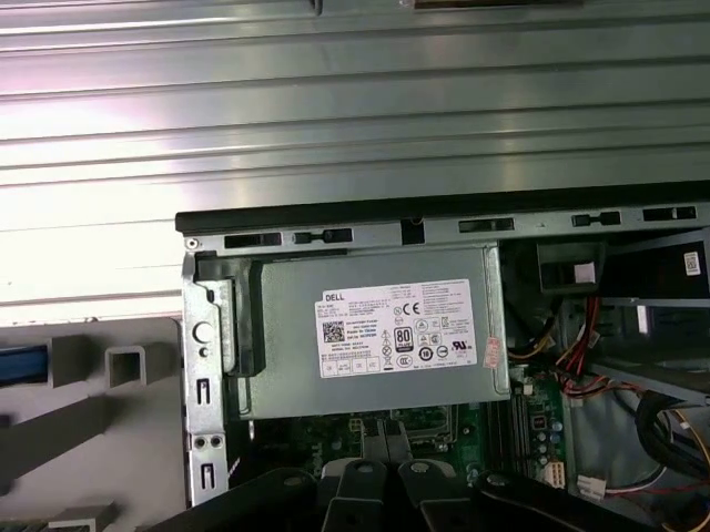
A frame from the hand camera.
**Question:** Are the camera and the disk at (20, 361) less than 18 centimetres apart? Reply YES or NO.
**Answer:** NO

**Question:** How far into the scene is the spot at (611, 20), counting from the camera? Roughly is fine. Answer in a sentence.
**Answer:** That's 40 centimetres.

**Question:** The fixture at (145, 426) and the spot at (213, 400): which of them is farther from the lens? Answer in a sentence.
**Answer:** That would be the fixture at (145, 426).

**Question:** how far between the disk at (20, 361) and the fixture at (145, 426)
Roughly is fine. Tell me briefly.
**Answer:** Straight line: 11 centimetres.

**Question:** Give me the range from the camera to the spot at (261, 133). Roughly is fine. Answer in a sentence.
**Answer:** The camera is 38 centimetres from the spot at (261, 133).

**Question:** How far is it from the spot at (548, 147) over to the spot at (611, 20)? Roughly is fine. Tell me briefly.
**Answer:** approx 13 centimetres

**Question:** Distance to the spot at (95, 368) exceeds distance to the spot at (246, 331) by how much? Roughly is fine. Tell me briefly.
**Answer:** Estimated 16 centimetres.

